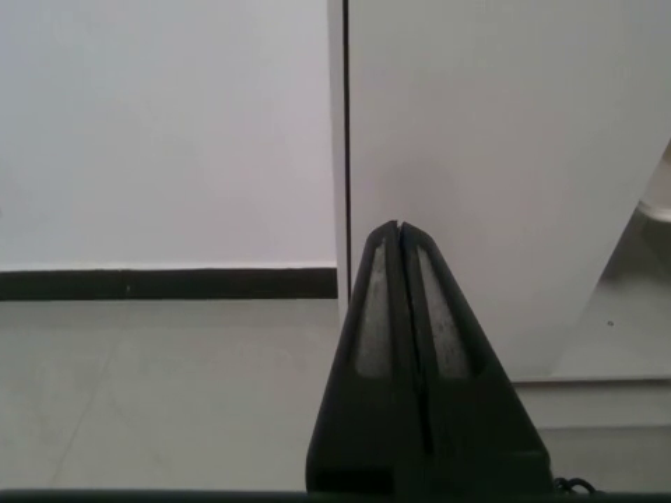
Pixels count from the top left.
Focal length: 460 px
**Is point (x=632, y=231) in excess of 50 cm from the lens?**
yes

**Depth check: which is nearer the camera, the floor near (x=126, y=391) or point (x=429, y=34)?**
point (x=429, y=34)

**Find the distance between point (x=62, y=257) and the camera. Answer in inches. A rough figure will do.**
~31 in

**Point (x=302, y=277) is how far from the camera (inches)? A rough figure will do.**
~32 in

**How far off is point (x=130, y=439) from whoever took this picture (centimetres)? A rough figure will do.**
~67 cm

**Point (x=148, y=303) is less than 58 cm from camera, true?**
no

